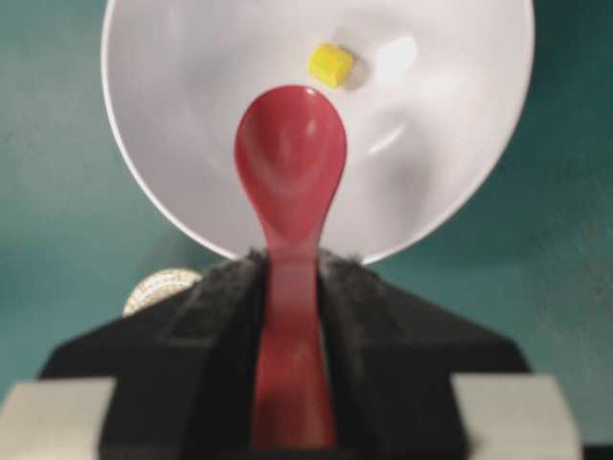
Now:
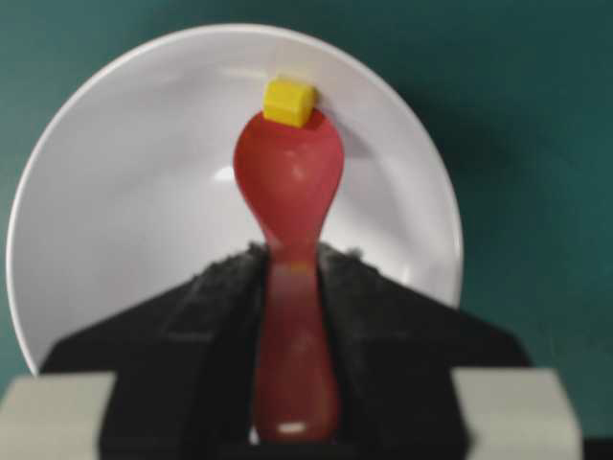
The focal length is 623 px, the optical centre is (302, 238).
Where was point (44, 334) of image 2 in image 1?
[139, 137]
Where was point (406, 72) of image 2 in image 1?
out of view
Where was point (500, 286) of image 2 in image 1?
[581, 85]
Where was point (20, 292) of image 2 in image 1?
[115, 97]
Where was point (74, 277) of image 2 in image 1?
[161, 87]
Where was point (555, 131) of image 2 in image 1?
out of view
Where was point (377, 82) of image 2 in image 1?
out of view
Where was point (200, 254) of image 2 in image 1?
[278, 68]
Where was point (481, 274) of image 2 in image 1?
[561, 74]
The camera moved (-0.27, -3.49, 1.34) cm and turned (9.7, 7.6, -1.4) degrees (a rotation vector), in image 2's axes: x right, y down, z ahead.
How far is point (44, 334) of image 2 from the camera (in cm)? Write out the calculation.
In image 1: (139, 137)
Lens distortion: small
Corrected for the turn = (139, 137) rotated by (-9.7, -7.6, 1.4) degrees = (51, 236)
Parallax in y = 236 - 334 = -98 px
Pixels from centre = 236 - 238 = -2 px
Depth = (focal length * move down - pixels from centre * move ahead) / parallax = (623 * (-3.49) - (-2) * 1.34) / (-98) = (-2174.27 - (-2.68)) / (-98) = -2171.59 / (-98) = 22.2 cm
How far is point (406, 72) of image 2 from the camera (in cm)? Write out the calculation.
In image 1: out of view, so can't triangulate
Depth by eye ~ 26.8 cm
